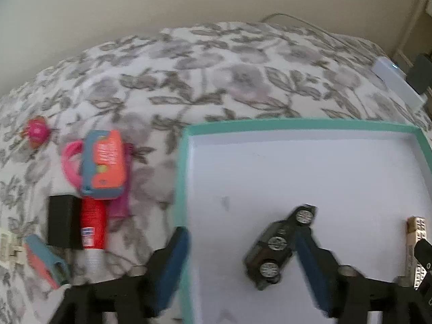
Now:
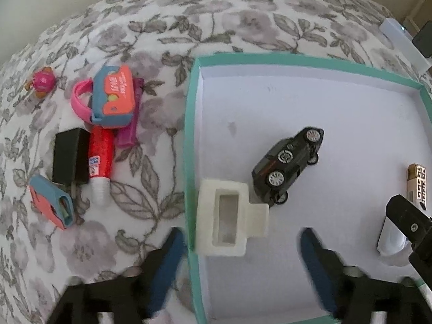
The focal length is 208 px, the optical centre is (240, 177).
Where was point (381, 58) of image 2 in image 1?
[375, 104]
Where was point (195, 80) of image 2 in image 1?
[185, 154]
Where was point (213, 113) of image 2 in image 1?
[205, 187]
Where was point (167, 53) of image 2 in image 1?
[157, 116]
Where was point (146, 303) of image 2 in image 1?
on the gripper
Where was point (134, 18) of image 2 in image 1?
[125, 70]
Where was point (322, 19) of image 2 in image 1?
[314, 68]
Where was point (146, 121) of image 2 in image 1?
[138, 192]
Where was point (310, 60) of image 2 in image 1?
[303, 123]
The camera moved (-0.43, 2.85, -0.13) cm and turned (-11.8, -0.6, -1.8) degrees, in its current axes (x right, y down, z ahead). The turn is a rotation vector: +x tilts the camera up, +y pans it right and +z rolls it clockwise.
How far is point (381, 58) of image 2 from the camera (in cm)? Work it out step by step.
In image 1: (375, 104)
Lens distortion: too large to triangulate
Depth by eye ≈ 21.8 cm
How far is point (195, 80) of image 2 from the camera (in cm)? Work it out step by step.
In image 1: (185, 154)
Lens distortion: too large to triangulate
Depth by eye ≈ 16.8 cm
